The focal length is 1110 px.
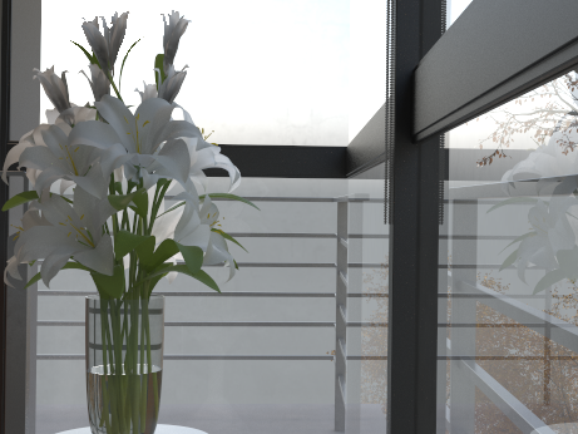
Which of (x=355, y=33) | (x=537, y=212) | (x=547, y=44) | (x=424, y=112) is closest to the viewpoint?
(x=547, y=44)

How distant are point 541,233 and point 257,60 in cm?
431

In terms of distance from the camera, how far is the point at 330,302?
5496 mm

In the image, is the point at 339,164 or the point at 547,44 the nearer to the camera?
the point at 547,44

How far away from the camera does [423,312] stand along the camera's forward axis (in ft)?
8.47

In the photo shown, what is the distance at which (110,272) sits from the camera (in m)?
1.90

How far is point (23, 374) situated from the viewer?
2.92m

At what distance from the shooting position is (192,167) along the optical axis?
211 cm

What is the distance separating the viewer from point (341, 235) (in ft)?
29.3

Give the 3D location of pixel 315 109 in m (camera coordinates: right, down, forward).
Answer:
(0.14, -0.55, 5.68)

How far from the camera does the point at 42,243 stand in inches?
77.1

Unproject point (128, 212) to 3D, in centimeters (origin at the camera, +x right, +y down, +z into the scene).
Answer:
(-32, -1, 225)

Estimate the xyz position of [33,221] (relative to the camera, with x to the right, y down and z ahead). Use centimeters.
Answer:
(-44, 1, 198)

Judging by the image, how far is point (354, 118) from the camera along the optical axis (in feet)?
12.0

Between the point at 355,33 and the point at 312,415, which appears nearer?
the point at 355,33

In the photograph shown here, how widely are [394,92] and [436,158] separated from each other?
129 cm

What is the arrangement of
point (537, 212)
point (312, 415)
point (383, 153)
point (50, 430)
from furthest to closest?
1. point (312, 415)
2. point (50, 430)
3. point (383, 153)
4. point (537, 212)

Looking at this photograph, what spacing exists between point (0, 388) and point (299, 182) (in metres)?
2.70

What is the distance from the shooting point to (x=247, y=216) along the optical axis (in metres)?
5.63

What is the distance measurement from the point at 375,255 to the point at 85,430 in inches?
33.7

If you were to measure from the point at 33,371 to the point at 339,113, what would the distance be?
2.93 metres

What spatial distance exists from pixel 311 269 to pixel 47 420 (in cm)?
335

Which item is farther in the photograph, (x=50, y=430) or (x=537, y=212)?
(x=50, y=430)
